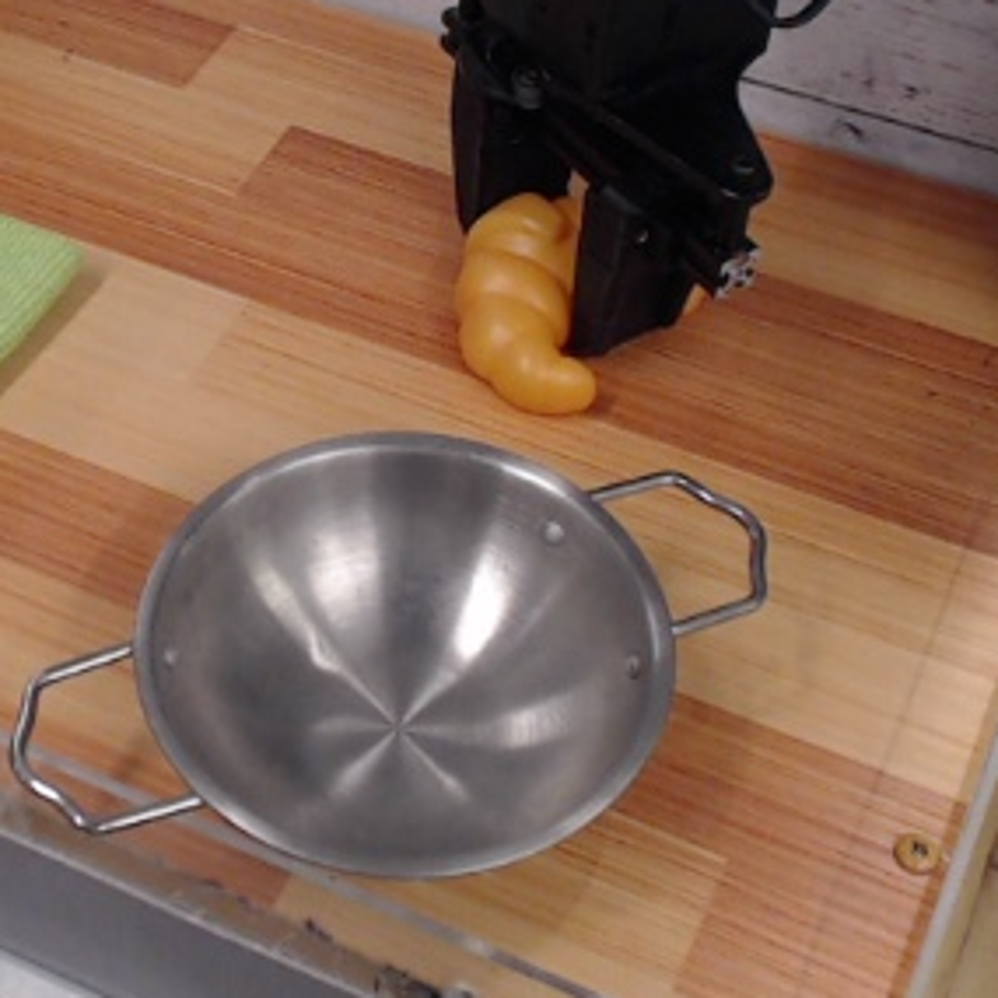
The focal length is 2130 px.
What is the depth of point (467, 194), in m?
0.49
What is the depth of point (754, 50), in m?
0.45
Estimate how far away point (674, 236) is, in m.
0.44
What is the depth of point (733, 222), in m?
0.43
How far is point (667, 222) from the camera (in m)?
0.44
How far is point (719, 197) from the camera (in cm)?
42.1
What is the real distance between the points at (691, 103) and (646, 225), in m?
0.03
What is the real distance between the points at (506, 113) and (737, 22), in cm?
5.6
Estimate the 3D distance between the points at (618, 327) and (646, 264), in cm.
1.9
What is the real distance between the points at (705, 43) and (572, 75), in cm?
2.9
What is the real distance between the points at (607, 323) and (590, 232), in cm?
2.2
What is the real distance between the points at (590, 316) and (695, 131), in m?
0.05
